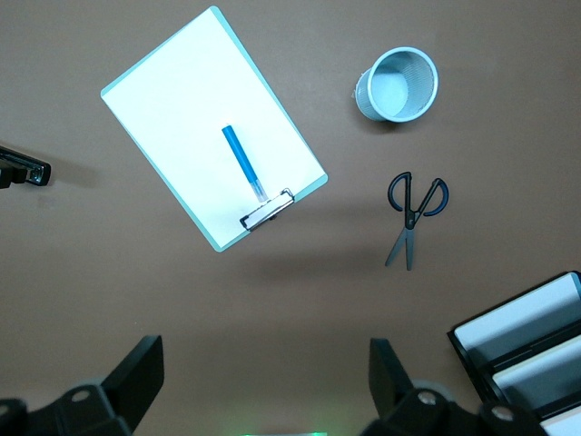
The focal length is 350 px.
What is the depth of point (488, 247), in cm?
58.7
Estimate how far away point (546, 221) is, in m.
0.577
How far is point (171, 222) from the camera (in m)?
0.578
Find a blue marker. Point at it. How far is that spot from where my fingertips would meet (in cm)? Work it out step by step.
Where the fingertips would meet: pixel (269, 347), depth ≈ 16.4 cm
Blue marker: pixel (229, 132), depth ≈ 53.3 cm
Ahead = object depth − fingertip depth = 53.3 − 16.4 = 36.9 cm
Right of the fingertips ≈ -8.6 cm
Down from the fingertips ≈ -19.3 cm
Distance = √(ahead² + right² + down²) = √(36.9² + (-8.6)² + (-19.3)²) = 42.5 cm
